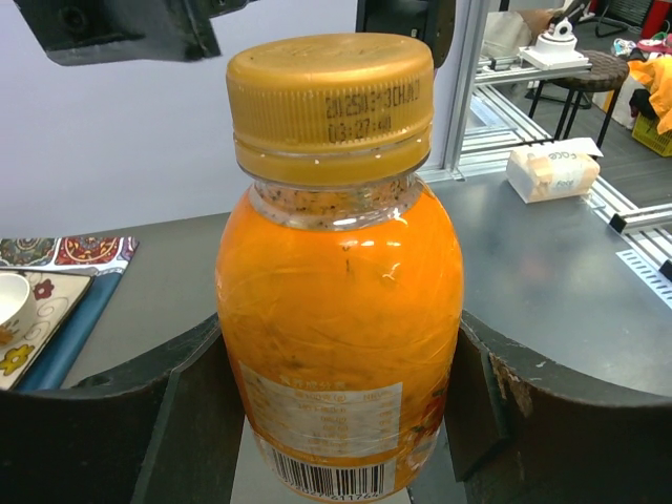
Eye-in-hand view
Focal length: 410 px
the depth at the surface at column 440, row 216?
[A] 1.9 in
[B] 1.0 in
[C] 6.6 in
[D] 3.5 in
D
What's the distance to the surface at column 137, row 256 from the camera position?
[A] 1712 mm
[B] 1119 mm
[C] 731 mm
C
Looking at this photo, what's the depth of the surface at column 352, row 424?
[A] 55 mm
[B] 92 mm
B
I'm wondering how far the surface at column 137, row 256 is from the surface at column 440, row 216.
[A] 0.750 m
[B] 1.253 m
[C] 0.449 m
A
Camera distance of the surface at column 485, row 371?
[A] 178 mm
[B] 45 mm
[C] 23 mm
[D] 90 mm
D
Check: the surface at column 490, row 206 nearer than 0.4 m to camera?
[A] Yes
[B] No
B
